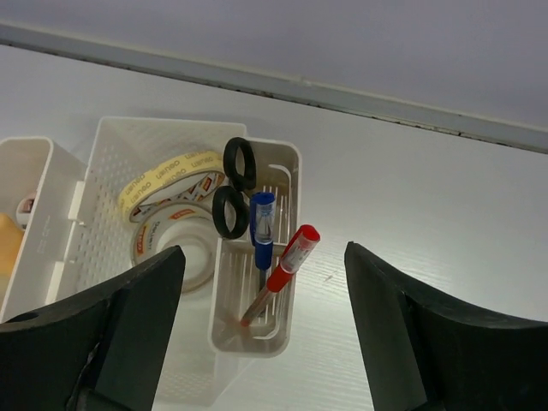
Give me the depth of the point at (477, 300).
31.7 cm.
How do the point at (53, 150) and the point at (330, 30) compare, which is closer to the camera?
The point at (53, 150).
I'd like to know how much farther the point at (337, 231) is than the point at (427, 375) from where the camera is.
27.3 cm.
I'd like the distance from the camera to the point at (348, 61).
36.0 cm.
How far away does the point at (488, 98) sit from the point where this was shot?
36.2 cm.
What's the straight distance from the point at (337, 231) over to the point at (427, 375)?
27.5 cm.
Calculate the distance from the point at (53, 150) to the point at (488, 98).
41.1 cm.
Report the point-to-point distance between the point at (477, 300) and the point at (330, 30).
29.6 cm.
